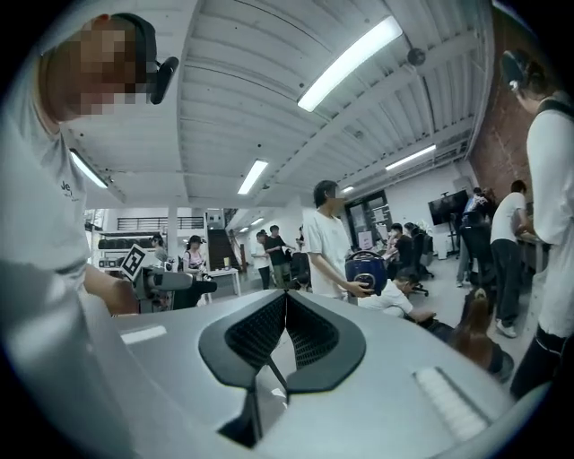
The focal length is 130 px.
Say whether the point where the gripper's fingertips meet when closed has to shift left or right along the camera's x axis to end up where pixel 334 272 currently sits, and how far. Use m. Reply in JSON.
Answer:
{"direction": "right", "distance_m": 0.309}

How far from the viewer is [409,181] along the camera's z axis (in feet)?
10.925

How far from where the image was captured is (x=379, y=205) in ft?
13.897

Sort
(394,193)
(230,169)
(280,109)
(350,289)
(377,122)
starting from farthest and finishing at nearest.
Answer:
(394,193)
(230,169)
(377,122)
(280,109)
(350,289)

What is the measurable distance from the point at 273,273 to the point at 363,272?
307.3cm

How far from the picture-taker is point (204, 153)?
6.549 ft

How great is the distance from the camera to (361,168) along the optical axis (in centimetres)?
326.6

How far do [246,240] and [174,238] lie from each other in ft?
9.169

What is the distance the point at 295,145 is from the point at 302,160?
0.294 metres

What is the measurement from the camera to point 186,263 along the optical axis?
5.737ft

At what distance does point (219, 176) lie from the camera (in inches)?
102.78

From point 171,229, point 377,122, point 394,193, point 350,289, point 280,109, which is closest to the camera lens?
point 350,289

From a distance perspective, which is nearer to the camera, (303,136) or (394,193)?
(303,136)

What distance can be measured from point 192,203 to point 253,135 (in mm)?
2816

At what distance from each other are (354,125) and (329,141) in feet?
1.727

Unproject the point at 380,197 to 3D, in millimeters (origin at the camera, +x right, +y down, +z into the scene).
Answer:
(3305, -939, 4185)

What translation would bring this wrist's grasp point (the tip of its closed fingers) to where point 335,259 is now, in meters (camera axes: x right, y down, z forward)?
(0.341, 0.187, 0.772)

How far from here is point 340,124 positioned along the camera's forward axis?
162.9cm

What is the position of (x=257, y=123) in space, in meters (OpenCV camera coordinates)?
(-0.410, -1.435, 1.646)

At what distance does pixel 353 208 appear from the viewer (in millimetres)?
5043

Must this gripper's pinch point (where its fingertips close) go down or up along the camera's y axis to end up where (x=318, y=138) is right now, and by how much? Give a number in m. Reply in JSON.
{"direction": "up", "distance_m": 1.455}

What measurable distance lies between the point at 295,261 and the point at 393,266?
2466mm

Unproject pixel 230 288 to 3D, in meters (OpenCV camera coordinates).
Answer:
(-1.650, 1.892, 3.634)

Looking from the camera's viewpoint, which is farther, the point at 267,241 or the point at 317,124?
the point at 267,241

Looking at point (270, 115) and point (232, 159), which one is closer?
point (270, 115)

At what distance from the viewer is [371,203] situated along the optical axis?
4460mm

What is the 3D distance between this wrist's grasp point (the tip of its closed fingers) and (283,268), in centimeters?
355.4
